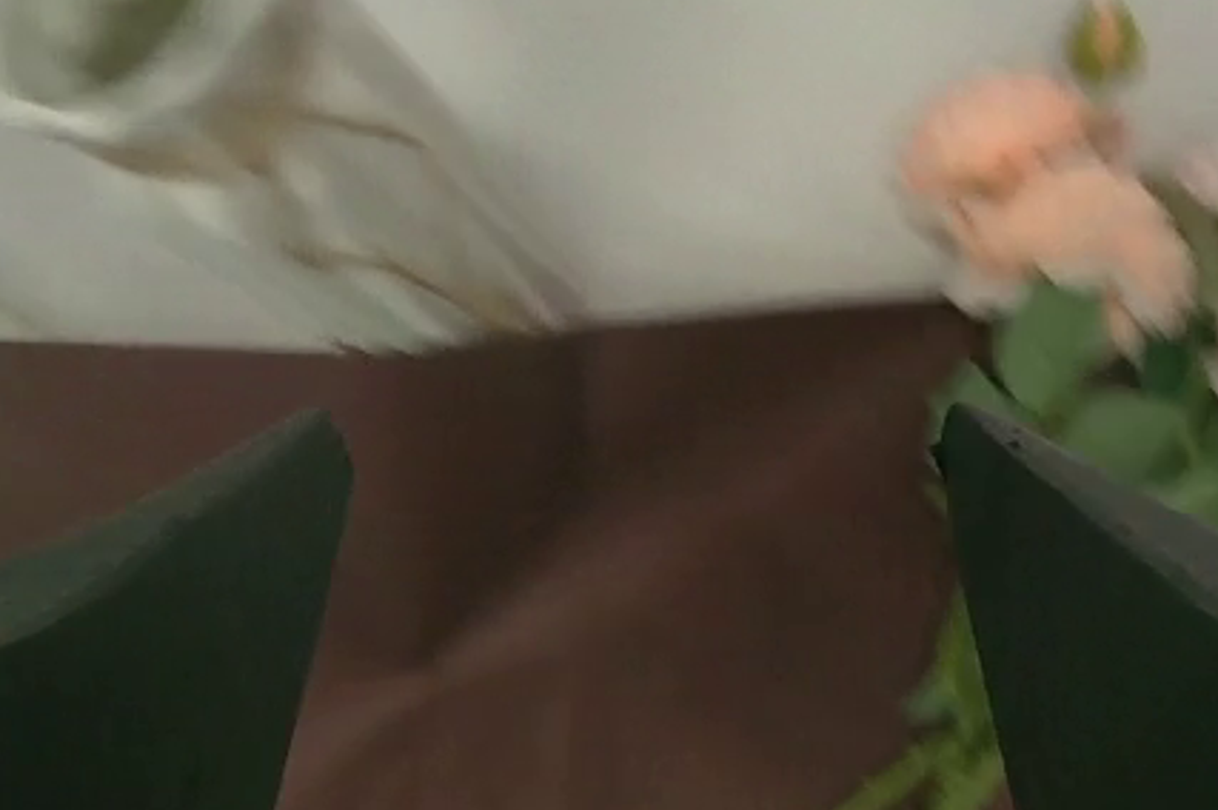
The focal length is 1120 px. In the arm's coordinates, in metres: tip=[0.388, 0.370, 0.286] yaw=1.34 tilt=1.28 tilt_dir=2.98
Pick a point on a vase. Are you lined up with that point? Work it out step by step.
Vase: pixel (272, 121)
Going straight down, the gripper lands at: (801, 627)
Error right in the image ≈ -0.091 m
Error up in the image ≈ 0.084 m
Image right, in the arm's axes = (cos(yaw), sin(yaw)) = (cos(1.34), sin(1.34)) = (0.229, 0.973)
Image up, in the arm's axes = (-sin(yaw), cos(yaw)) = (-0.973, 0.229)
Move = error right * image right + error up * image up = -0.091 * (0.229, 0.973) + 0.084 * (-0.973, 0.229) = (-0.103, -0.069) m
New position = tip + move = (0.388, 0.370) + (-0.103, -0.069) = (0.285, 0.301) m
Distance to move = sqrt((-0.103)^2 + (-0.069)^2) = 0.124 m
Lined up (within 0.02 m)? 0.124 >= 0.02, so no
